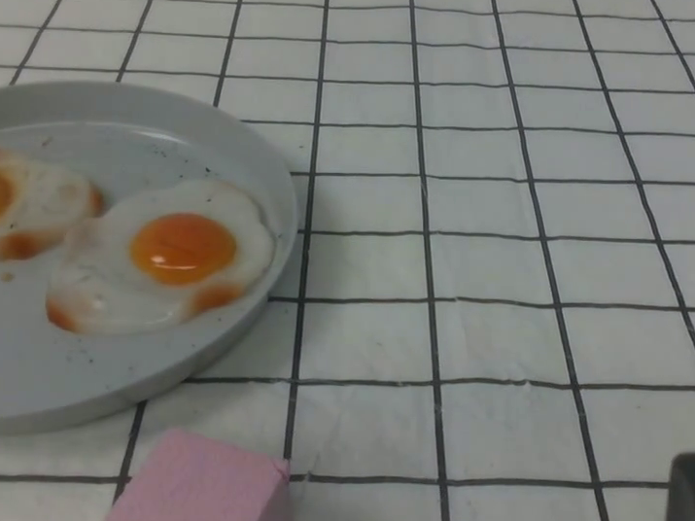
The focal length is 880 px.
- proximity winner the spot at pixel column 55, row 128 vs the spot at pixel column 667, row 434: the spot at pixel column 667, row 434
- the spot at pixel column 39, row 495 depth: 261 millimetres
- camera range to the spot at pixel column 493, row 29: 488 millimetres
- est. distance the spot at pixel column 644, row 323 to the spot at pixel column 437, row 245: 85 millimetres
